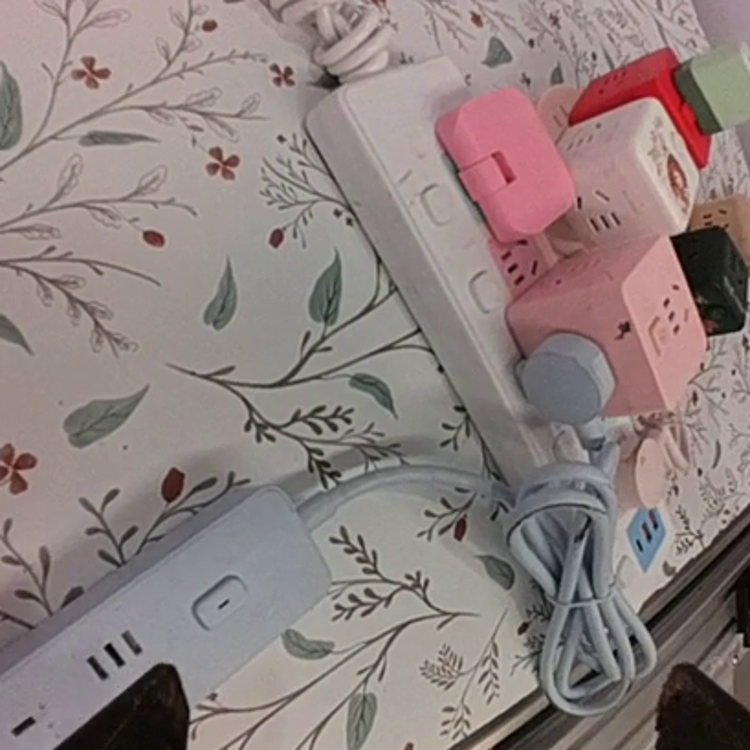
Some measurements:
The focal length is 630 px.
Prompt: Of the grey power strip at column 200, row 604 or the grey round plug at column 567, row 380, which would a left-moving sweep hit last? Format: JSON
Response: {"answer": "the grey power strip"}

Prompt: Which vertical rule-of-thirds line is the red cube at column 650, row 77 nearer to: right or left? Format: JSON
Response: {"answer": "right"}

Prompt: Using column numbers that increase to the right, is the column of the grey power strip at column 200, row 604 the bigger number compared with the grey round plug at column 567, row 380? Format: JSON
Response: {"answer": "no"}

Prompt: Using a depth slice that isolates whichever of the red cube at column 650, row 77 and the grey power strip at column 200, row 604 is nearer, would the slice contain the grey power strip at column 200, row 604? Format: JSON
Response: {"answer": "yes"}

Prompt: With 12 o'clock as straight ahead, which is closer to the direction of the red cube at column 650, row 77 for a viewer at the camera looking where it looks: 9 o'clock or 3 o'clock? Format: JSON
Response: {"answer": "3 o'clock"}

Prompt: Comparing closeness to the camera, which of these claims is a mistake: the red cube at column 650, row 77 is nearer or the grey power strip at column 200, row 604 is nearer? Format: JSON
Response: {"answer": "the red cube is nearer"}

